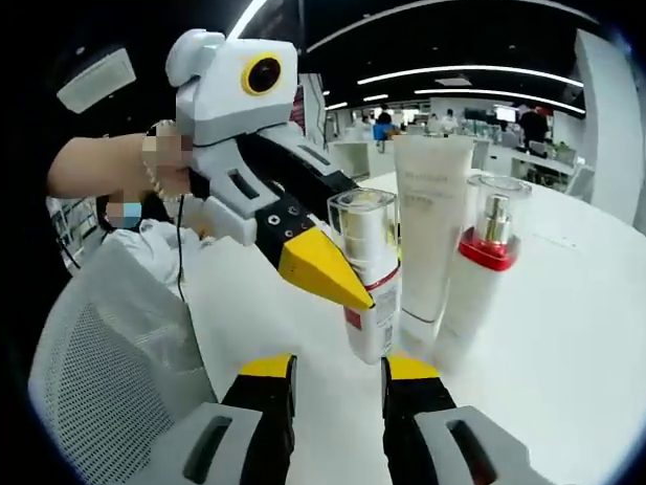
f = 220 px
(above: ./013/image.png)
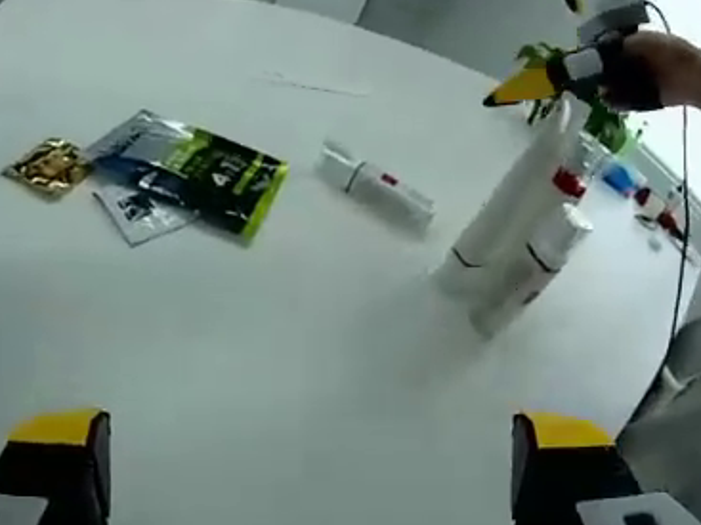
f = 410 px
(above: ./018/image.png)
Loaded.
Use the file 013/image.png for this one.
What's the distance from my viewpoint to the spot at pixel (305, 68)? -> 146 inches
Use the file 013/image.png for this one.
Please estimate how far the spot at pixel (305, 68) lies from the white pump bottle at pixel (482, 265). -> 207 inches
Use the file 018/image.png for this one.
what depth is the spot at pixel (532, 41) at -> 91 inches
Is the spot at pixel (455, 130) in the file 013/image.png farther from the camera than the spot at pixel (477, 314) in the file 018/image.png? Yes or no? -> yes
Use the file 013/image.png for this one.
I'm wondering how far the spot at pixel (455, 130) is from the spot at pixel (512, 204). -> 224 inches
